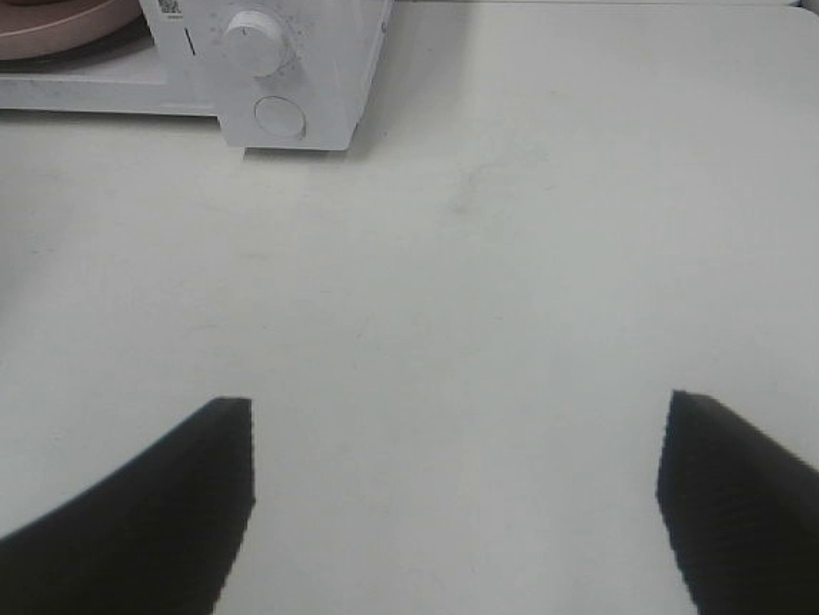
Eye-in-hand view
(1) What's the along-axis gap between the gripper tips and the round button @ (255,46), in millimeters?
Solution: roughly 368 millimeters
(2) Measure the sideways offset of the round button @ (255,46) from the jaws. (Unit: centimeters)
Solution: 11.9 centimeters to the left
